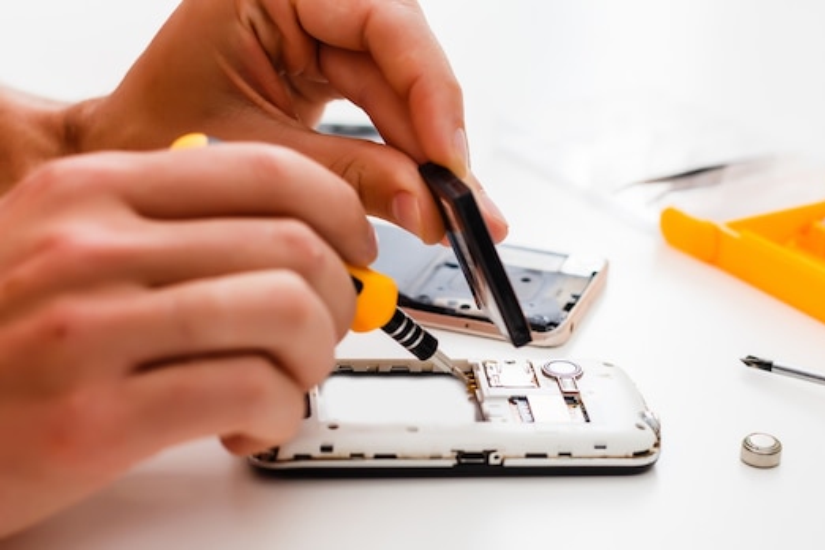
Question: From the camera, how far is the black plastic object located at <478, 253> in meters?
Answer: 0.513

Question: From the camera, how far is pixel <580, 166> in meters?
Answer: 0.786

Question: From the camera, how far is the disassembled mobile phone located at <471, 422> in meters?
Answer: 0.529

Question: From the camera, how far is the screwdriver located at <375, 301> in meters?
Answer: 0.508

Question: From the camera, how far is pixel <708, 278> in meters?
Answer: 0.675

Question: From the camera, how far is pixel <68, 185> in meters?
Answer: 0.446

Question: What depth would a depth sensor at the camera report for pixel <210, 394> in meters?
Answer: 0.444

